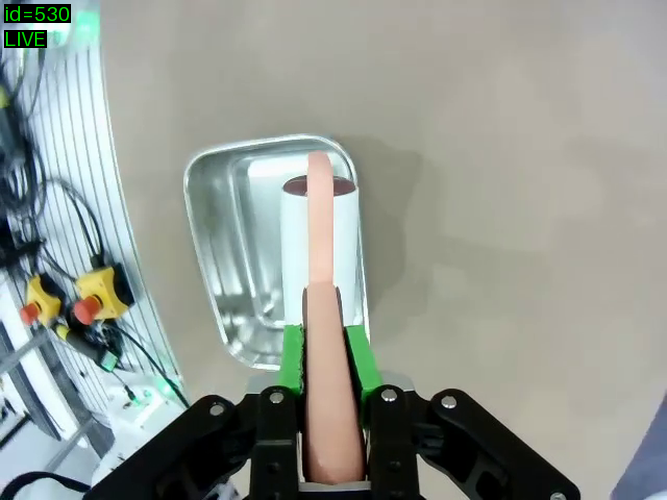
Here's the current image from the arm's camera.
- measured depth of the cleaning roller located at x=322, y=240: 18.0 centimeters
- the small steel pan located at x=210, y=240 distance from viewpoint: 29.0 centimeters
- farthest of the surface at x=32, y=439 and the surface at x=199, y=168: the surface at x=32, y=439
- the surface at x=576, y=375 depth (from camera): 31.5 centimeters
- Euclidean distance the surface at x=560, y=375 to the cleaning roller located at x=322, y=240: 29.7 centimeters
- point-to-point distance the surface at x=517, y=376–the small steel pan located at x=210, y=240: 30.9 centimeters
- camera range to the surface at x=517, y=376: 32.9 centimeters
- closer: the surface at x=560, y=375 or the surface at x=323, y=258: the surface at x=323, y=258
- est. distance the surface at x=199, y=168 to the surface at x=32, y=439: 131.9 centimeters
